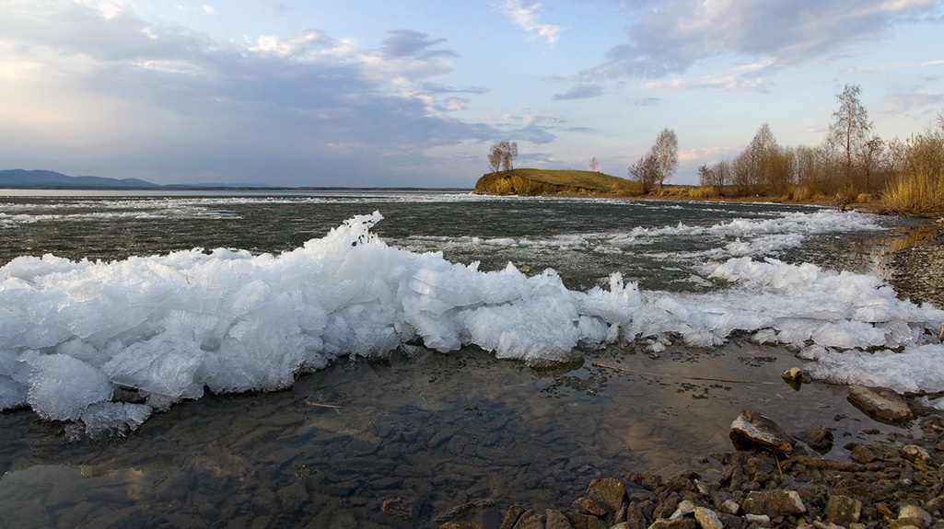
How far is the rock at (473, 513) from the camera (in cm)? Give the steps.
Opposite edges: (435, 517), (503, 517)
Actual size ≈ 30.0 cm
Apparent size = 503 - 435 = 68 px
Focal length ≈ 470 px
Depth = focal length · actual size / apparent size = 470 · 30.0 / 68 = 207.4 cm
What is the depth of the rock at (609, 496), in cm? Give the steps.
Opposite edges: (591, 481), (625, 501)
Actual size ≈ 18.3 cm
Apparent size = √((625 - 591)² + (501 - 481)²) = 39 px
Depth = focal length · actual size / apparent size = 470 · 18.3 / 39 = 220.5 cm
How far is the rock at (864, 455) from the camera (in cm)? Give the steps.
Opposite edges: (851, 450), (877, 459)
Actual size ≈ 14.9 cm
Apparent size = √((877 - 851)² + (459 - 450)²) = 28 px
Depth = focal length · actual size / apparent size = 470 · 14.9 / 28 = 250.1 cm
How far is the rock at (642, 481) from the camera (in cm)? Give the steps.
Opposite edges: (622, 476), (662, 483)
Actual size ≈ 19.9 cm
Apparent size = √((662 - 622)² + (483 - 476)²) = 41 px
Depth = focal length · actual size / apparent size = 470 · 19.9 / 41 = 228.1 cm
